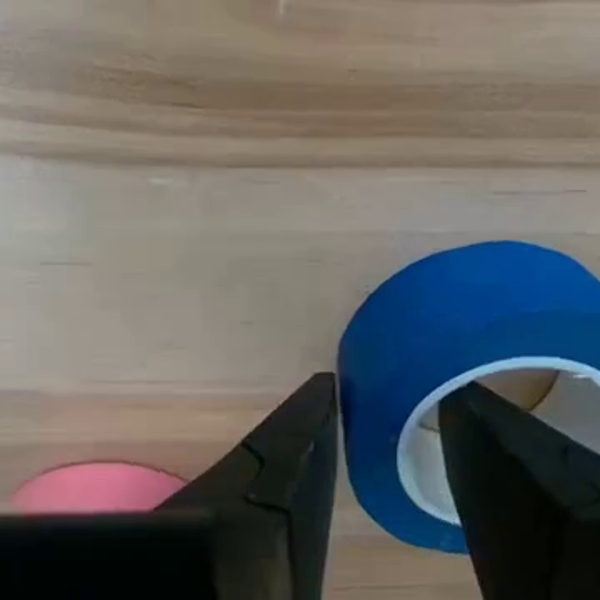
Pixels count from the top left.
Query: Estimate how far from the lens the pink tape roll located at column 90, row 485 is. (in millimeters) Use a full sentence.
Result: The distance between the lens and the pink tape roll located at column 90, row 485 is 127 mm.
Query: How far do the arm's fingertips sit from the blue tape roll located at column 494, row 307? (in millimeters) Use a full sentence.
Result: From the end effector fingertips to the blue tape roll located at column 494, row 307 it is 28 mm.
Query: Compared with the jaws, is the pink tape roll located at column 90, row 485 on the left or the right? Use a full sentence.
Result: Compared with the jaws, the pink tape roll located at column 90, row 485 is off to the left.
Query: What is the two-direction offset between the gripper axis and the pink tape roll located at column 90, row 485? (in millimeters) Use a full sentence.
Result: To center the pink tape roll located at column 90, row 485 on the tool axis, the gripper moves 71 mm to the left and 30 mm down.
